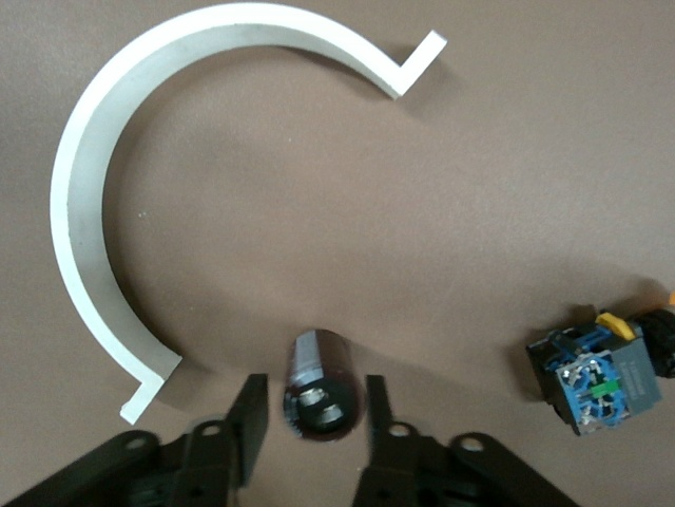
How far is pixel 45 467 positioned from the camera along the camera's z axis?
191 mm

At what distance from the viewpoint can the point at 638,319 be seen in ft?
0.593

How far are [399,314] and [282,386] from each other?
0.063 metres

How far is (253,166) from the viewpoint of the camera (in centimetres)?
17.3

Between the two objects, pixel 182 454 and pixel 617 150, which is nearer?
pixel 182 454

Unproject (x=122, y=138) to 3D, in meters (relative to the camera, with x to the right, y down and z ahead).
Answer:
(-0.090, -0.049, 0.167)

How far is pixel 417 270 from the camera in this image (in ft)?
0.602

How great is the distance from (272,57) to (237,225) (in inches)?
2.77

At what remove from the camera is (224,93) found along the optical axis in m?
0.167

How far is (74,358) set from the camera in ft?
0.599

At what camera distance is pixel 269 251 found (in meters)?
0.179

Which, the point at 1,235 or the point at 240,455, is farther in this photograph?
the point at 1,235

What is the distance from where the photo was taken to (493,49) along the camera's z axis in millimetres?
170

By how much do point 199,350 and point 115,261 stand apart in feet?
0.174

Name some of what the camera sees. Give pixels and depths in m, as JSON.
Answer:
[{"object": "capacitor", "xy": [316, 370], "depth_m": 0.142}]

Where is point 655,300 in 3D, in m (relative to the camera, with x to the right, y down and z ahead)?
(0.148, 0.020, 0.190)

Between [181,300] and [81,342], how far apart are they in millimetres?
50
